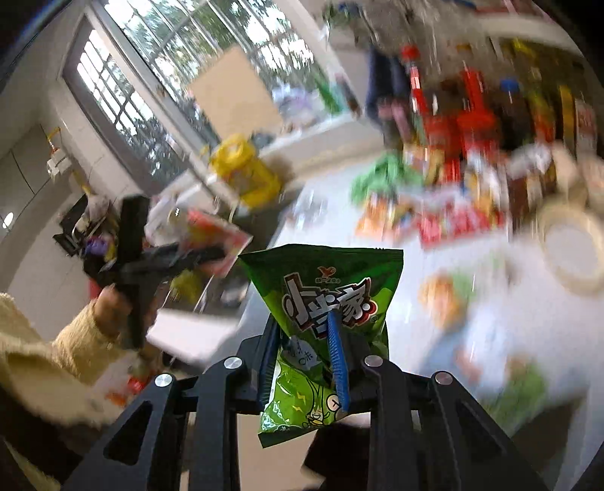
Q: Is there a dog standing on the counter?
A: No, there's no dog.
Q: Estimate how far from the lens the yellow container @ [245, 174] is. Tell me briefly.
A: The yellow container @ [245, 174] sits 0.629 metres from the camera.
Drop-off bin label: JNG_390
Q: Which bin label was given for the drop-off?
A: The drop-off bin label is JNG_390.
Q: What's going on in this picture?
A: A black gripper holds a green snack bag over a cluttered kitchen counter, while a hand at the left holds another black device near a colourful package.
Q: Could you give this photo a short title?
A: Gripper in a cluttered kitchen
